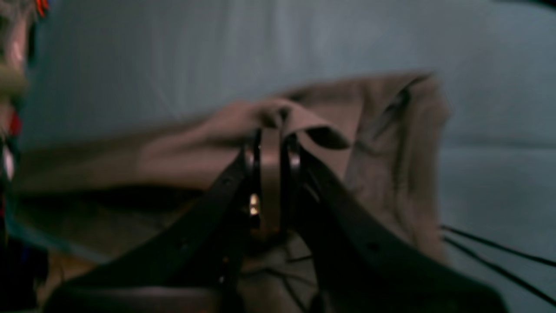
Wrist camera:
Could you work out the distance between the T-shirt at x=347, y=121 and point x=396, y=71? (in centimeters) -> 5.7 cm.
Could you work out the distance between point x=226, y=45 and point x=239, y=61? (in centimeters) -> 3.2 cm.
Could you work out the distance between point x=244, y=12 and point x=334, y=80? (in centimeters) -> 14.7 cm.
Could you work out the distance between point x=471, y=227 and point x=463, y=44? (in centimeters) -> 13.5 cm.
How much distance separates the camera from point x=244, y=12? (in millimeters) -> 277 mm.
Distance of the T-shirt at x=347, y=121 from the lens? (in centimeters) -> 19.8 cm.
